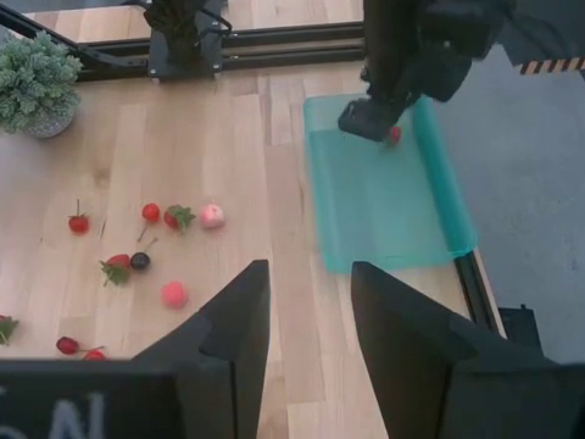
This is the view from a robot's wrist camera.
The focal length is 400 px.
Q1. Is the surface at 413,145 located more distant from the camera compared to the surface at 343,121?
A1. yes

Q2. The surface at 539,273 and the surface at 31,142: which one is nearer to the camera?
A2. the surface at 31,142

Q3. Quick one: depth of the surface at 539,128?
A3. around 1741 millimetres

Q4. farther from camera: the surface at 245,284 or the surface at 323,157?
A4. the surface at 323,157

